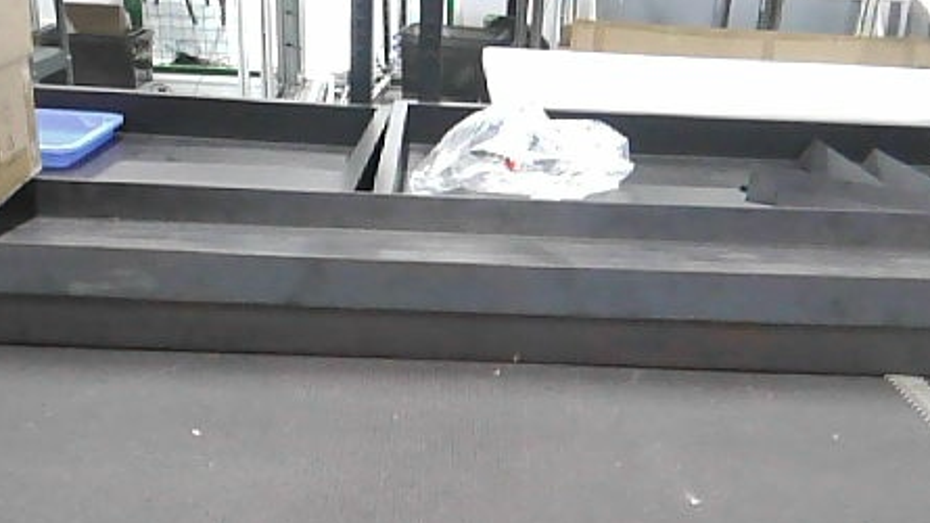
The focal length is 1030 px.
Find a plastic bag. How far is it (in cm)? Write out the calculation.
Pixel: (506, 151)
Opposite edges: (433, 148), (627, 157)
Apparent span = sqrt((627 - 433)**2 + (157 - 148)**2) = 194 px
Actual span ~ 26.9 cm
Distance from the camera = focal length * actual span / apparent span = 1030 * 26.9 / 194 = 142.8 cm
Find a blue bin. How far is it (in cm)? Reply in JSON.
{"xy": [70, 134], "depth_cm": 155.6}
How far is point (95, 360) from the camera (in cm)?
73.5
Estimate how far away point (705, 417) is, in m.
0.702
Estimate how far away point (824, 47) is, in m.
3.116
